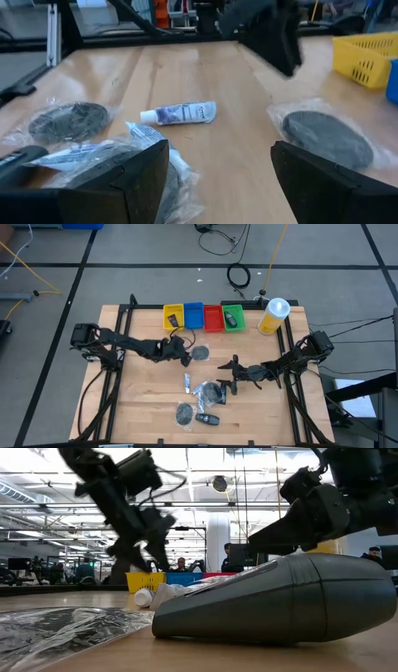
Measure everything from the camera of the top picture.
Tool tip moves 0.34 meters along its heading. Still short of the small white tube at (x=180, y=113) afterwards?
No
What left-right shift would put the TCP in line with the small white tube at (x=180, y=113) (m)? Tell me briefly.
0.036 meters left.
